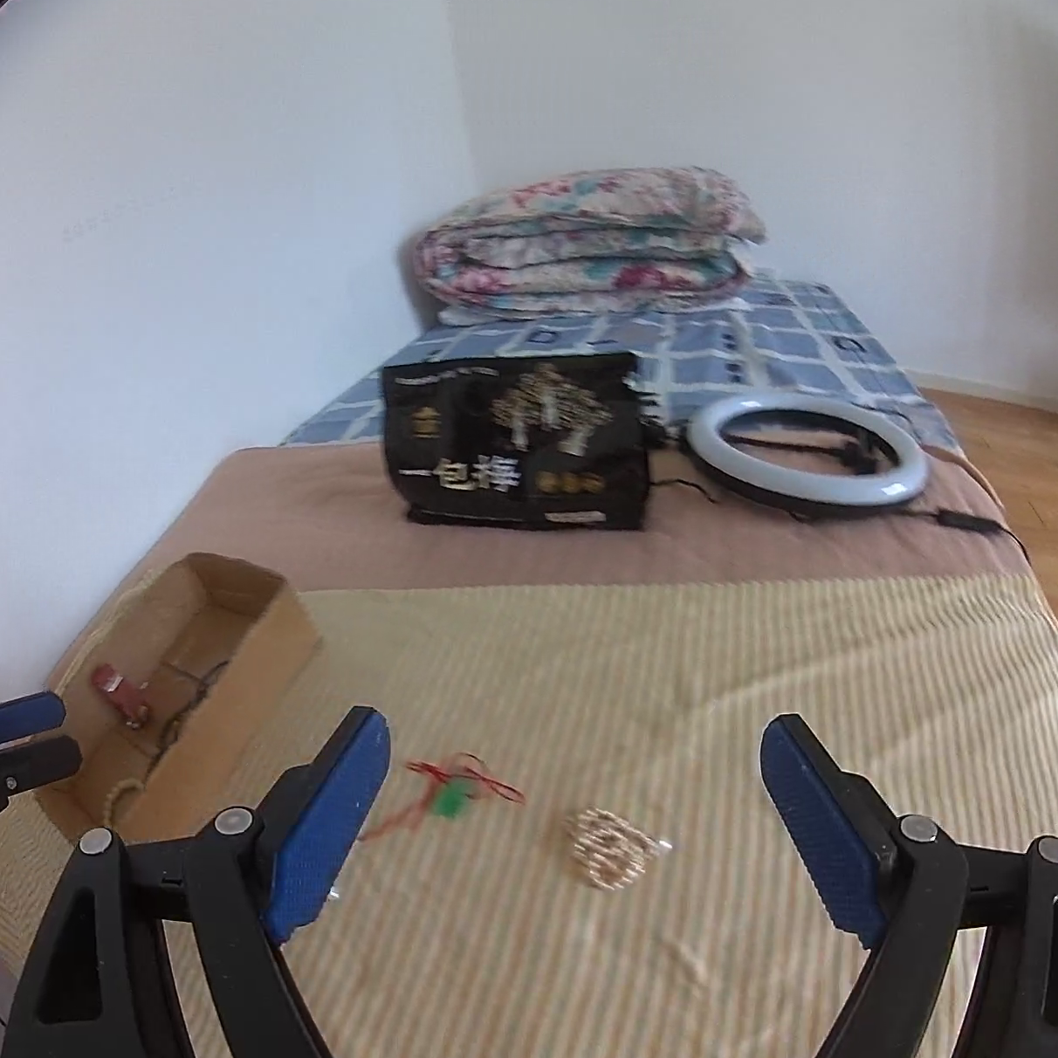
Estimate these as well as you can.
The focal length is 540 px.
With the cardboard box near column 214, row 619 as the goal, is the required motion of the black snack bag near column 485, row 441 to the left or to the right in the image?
left
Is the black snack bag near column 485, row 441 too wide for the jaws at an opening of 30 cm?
no
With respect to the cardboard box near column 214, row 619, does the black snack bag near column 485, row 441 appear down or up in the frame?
up
